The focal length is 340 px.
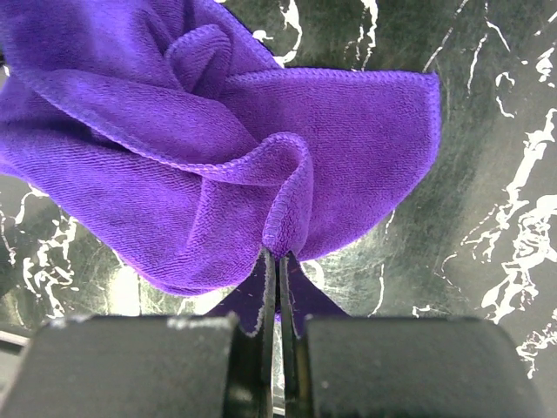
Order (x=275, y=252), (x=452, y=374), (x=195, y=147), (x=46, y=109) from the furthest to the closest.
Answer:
1. (x=46, y=109)
2. (x=195, y=147)
3. (x=275, y=252)
4. (x=452, y=374)

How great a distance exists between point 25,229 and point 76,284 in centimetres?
5.8

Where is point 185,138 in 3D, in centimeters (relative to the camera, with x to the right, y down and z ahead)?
(-4.4, -3.4, 15.7)

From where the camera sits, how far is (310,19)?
17.4 cm

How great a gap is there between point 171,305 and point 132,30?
196 mm

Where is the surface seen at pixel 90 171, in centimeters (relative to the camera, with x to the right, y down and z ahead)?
(-9.6, -2.0, 16.9)

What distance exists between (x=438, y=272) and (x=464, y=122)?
9.3 cm

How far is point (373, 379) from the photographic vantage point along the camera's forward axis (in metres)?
0.031

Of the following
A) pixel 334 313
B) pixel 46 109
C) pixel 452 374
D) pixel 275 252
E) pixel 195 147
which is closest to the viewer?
pixel 452 374

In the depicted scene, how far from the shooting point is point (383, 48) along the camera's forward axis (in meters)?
0.172

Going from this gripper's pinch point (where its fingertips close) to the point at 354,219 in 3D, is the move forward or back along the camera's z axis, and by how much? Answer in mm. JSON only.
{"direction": "forward", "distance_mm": 40}

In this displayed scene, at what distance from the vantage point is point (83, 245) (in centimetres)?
26.4

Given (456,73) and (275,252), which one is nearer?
(275,252)

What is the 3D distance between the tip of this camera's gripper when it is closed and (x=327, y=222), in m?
0.054

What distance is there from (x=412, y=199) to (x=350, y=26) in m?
0.101

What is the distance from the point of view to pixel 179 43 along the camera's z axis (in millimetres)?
162

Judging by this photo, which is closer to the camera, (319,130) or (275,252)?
(275,252)

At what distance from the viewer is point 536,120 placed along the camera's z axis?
0.564 feet

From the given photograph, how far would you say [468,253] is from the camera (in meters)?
0.207

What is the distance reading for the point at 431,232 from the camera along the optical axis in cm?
20.6

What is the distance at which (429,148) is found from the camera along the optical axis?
0.565 feet

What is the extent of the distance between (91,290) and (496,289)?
30.2cm

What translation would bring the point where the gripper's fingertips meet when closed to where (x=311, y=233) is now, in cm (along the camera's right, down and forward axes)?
(1.9, -0.7, 4.8)

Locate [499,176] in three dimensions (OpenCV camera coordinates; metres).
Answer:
(0.119, -0.020, 0.186)

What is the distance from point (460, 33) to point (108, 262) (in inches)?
10.87

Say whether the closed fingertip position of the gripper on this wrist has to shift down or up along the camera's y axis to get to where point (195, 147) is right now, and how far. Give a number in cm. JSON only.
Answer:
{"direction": "up", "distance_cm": 5.0}

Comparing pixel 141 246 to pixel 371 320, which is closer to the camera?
pixel 371 320
